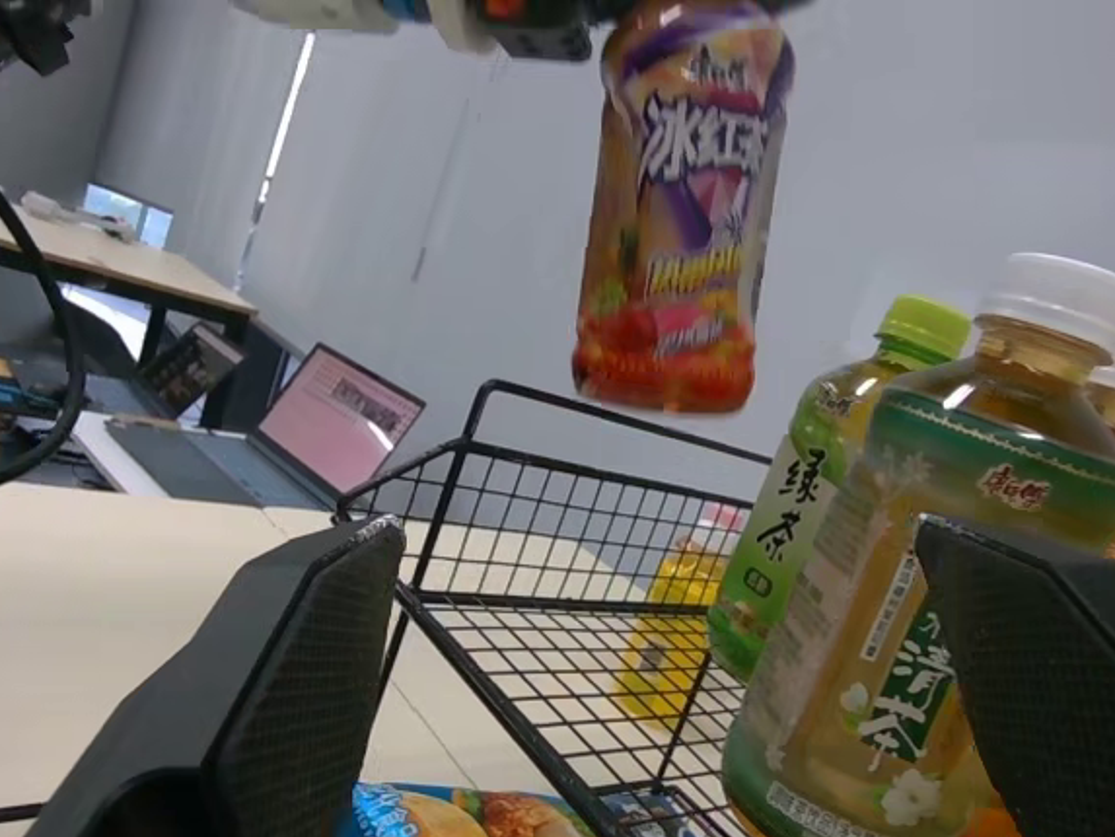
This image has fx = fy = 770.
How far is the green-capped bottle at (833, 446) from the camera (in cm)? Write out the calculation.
True size ≈ 15.1 cm
Edges: (711, 635), (928, 300)
Size in pixels = √((928 − 711)² + (635 − 300)²) = 399 px
Distance = focal length × true size ÷ size in pixels = 770 × 15.1 ÷ 399 = 29.1 cm
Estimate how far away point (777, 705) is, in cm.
18.9
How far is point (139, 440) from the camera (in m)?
1.159
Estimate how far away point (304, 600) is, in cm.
7.2
